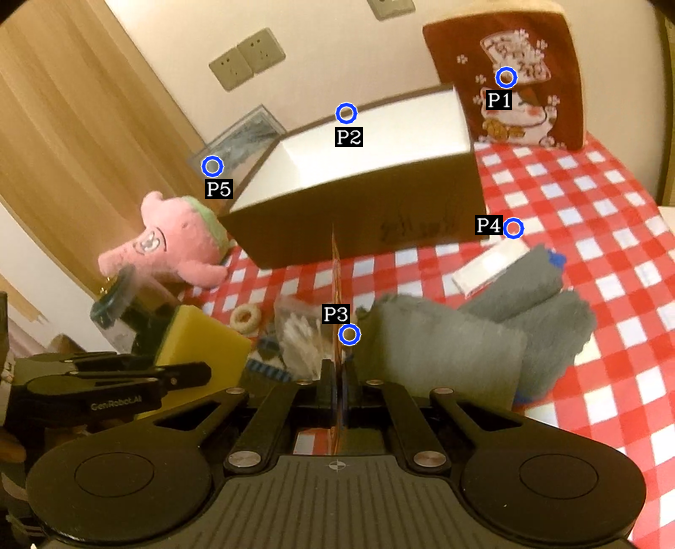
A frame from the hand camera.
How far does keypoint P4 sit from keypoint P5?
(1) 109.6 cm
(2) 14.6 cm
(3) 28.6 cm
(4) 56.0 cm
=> 4
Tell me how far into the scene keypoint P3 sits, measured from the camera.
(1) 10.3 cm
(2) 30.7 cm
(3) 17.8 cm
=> 2
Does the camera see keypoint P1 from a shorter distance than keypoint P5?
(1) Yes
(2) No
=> 1
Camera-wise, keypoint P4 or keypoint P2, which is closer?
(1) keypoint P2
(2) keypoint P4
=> 2
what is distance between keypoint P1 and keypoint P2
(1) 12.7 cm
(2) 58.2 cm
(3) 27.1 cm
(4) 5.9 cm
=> 3
